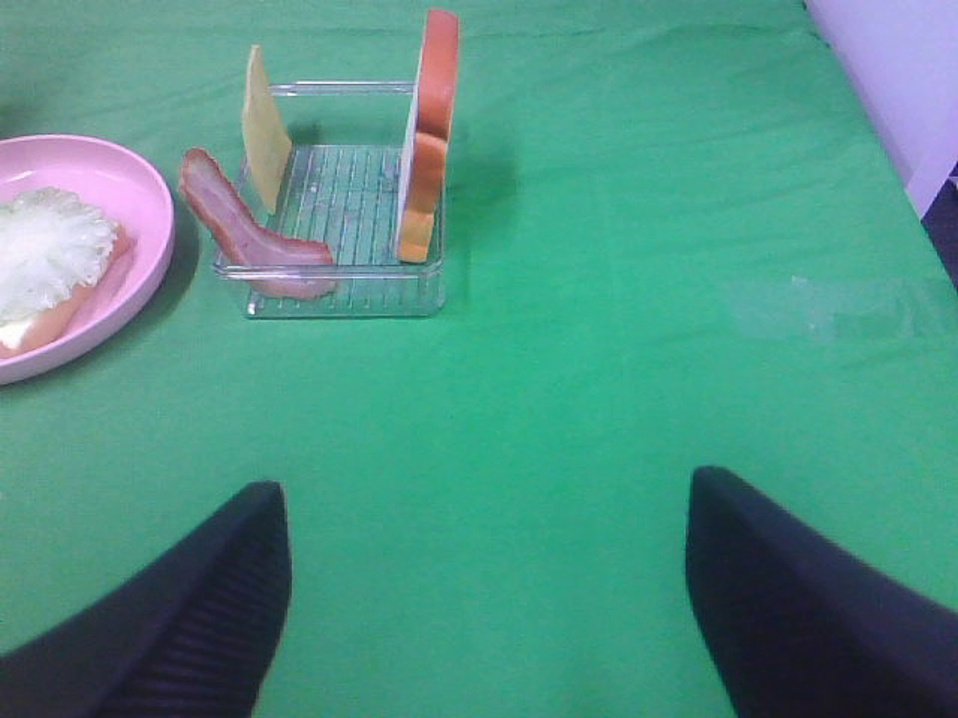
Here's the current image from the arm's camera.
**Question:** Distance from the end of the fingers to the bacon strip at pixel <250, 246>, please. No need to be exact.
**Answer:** 364 mm

